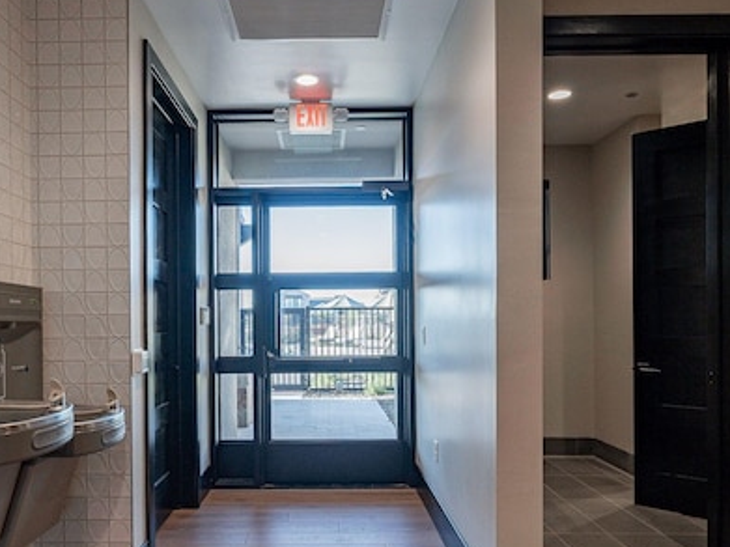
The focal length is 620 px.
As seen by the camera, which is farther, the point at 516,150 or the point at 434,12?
the point at 434,12

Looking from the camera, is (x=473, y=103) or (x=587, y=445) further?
(x=587, y=445)

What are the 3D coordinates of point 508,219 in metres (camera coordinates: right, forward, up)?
(0.52, 2.33, 0.19)

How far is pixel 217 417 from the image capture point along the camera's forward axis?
443 centimetres

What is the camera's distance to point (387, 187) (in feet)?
14.8

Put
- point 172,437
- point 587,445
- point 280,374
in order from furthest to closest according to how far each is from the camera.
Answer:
point 587,445
point 280,374
point 172,437

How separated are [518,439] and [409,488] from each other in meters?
2.29

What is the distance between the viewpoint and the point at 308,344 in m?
4.50

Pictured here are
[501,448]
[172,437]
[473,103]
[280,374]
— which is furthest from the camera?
[280,374]

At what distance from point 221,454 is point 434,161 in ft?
8.42

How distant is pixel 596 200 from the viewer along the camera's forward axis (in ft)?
18.2

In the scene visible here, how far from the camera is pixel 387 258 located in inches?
181

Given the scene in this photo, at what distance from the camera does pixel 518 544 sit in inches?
88.4

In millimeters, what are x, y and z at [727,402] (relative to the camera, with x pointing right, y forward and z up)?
(1604, 2841, -580)

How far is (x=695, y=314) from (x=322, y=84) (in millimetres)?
2704

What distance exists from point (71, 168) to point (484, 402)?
202cm

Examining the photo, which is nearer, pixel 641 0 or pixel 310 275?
pixel 641 0

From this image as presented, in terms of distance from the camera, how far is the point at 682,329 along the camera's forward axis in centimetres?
394

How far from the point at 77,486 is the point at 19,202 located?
1.24 meters

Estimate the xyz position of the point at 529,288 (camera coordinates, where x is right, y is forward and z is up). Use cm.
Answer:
(60, 232, -6)

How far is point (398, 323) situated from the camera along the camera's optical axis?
4.57 m

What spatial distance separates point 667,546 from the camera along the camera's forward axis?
10.8 ft

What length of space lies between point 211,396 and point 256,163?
6.21 feet
